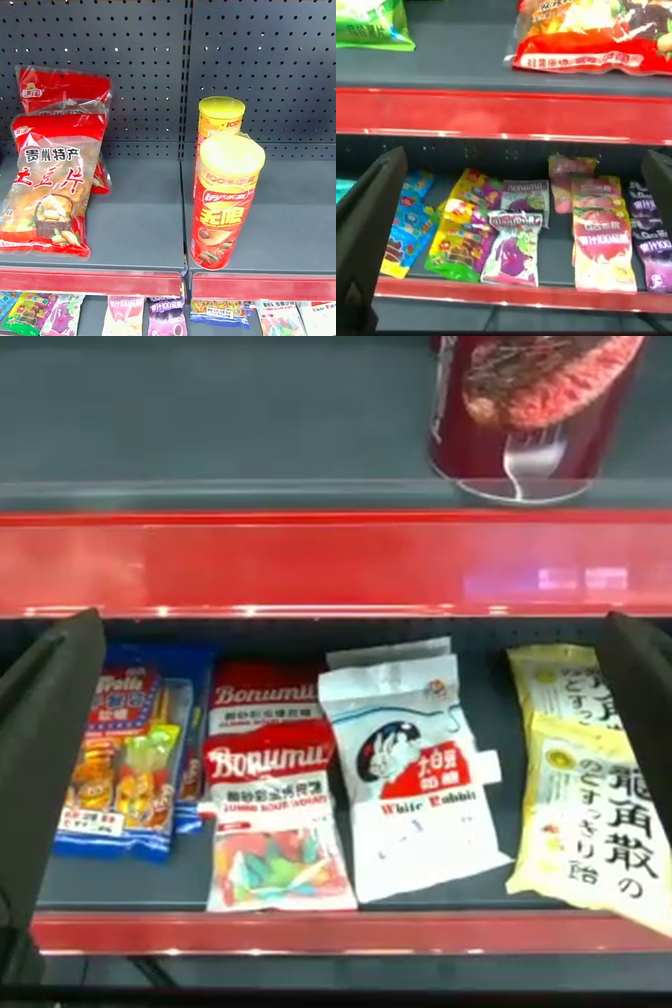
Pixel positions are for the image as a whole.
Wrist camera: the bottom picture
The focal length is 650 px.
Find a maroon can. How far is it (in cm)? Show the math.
Position in the image: (528, 389)
Edges: (435, 403), (619, 403)
Apparent size = 619 - 435 = 184 px
Real size: about 6.0 cm
Distance from the camera = focal length * real size / apparent size = 650 * 6.0 / 184 = 21.2 cm
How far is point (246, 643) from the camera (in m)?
0.716
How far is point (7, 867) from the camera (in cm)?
8.4
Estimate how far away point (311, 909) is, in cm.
54.9
